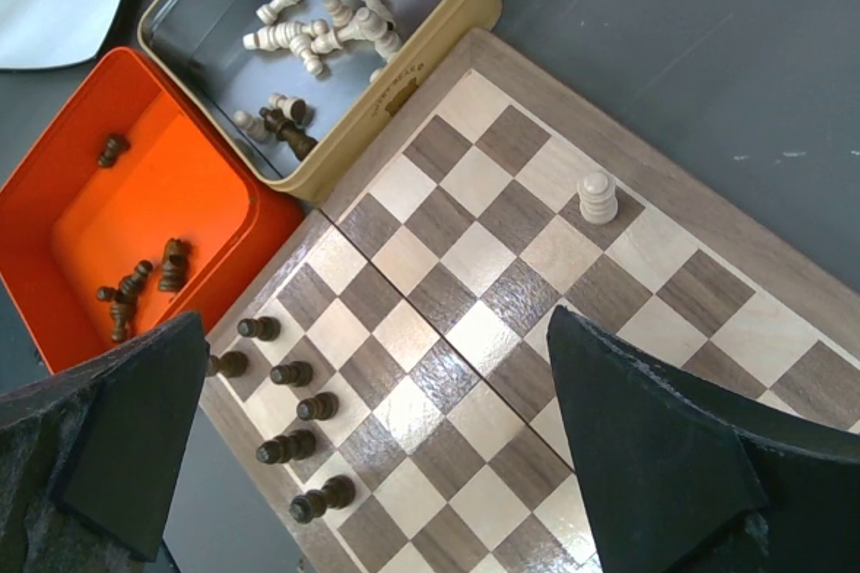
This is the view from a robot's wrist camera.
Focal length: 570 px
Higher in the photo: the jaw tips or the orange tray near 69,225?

the orange tray near 69,225

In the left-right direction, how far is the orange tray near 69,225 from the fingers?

left by 0.259 meters

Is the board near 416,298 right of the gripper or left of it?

right

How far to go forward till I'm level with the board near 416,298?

0.102 meters

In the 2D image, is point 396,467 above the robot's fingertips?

no

